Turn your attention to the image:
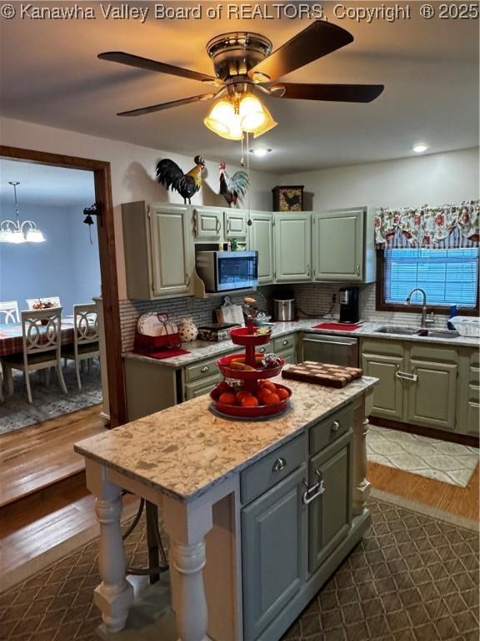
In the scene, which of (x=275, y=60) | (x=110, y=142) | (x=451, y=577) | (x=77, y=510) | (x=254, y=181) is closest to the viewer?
(x=275, y=60)

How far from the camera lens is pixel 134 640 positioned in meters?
1.78

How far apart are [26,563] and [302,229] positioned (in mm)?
3611

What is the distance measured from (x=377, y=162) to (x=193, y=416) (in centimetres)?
349

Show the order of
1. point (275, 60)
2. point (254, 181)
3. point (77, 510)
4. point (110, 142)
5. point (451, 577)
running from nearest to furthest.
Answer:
point (275, 60) < point (451, 577) < point (77, 510) < point (110, 142) < point (254, 181)

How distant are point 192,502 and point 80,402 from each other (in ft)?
12.2

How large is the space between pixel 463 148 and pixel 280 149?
162 cm

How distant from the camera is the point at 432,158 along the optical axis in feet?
13.2

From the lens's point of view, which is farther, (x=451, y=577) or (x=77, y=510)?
(x=77, y=510)

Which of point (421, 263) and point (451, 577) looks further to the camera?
point (421, 263)

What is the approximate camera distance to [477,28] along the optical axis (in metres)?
1.70

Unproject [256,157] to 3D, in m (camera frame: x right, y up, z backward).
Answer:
(0.15, 1.52, -4.04)

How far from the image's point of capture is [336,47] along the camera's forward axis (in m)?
1.34

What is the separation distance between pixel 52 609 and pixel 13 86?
8.41 ft

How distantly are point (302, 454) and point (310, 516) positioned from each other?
0.32 m

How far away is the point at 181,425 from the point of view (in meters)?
1.86

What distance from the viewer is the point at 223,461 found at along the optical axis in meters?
1.52

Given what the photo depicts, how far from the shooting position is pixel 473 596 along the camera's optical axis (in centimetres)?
204

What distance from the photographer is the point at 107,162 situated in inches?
132

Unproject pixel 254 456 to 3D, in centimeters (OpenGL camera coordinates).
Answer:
(5, -49, -155)

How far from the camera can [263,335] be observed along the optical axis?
189 centimetres

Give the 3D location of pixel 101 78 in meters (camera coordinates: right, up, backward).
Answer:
(-0.67, 1.17, -2.10)

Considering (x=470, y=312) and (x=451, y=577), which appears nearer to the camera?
(x=451, y=577)
